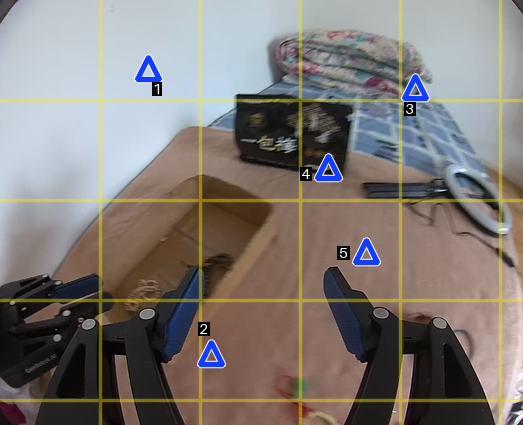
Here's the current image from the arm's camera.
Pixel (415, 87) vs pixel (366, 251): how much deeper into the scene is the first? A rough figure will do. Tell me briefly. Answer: 374 mm more distance.
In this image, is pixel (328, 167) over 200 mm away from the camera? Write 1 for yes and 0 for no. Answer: 1
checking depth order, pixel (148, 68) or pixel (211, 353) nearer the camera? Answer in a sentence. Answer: Pixel (211, 353) is closer to the camera.
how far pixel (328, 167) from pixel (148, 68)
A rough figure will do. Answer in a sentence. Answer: That's roughly 494 mm.
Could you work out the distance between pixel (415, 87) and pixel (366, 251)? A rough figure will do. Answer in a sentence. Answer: My estimate is 907 mm.
